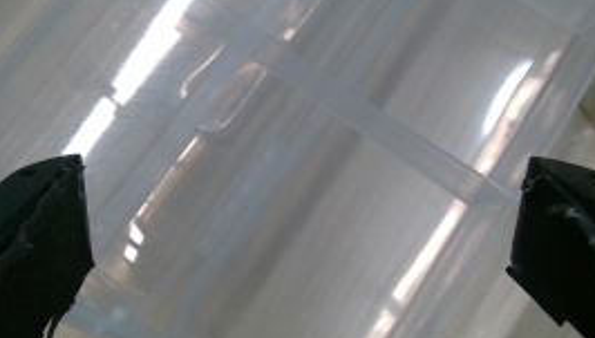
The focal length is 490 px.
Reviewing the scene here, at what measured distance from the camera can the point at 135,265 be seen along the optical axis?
266mm

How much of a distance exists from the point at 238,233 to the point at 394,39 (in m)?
0.156

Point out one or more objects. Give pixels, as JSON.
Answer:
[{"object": "raised transparent lid", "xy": [253, 108]}]

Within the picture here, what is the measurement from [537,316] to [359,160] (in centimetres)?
13.3

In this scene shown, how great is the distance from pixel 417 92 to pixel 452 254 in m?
0.098

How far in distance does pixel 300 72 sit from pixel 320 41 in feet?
0.082

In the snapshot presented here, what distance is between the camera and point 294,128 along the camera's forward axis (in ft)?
0.956

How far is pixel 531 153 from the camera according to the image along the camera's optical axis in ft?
1.002

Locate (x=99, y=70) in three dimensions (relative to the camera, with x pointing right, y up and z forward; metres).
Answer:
(-0.120, 0.060, 0.284)

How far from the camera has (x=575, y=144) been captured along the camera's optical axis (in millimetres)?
309

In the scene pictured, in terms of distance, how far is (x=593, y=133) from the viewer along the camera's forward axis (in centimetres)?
31.2

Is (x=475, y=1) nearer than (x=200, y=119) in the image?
No

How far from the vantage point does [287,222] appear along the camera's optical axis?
0.281 m

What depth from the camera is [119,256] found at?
0.266m

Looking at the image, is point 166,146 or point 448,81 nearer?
point 166,146

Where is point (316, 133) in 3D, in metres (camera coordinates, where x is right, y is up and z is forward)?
(0.011, 0.022, 0.293)

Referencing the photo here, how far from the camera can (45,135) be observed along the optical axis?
27.3 centimetres

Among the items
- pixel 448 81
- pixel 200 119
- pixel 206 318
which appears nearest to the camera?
pixel 206 318
